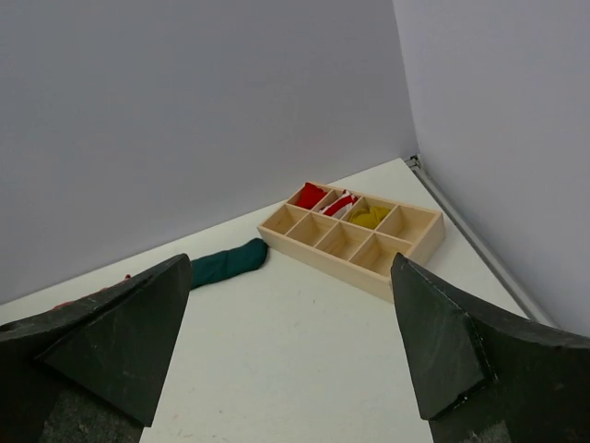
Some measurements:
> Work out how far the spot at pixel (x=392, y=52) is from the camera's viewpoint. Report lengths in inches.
27.8 in
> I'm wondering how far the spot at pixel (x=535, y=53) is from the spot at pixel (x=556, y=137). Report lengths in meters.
0.086 m
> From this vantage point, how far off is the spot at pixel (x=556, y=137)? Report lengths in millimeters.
363 mm
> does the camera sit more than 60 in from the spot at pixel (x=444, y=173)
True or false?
false
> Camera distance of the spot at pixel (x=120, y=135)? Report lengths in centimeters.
72.4 cm
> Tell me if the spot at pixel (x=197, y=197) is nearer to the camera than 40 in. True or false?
true
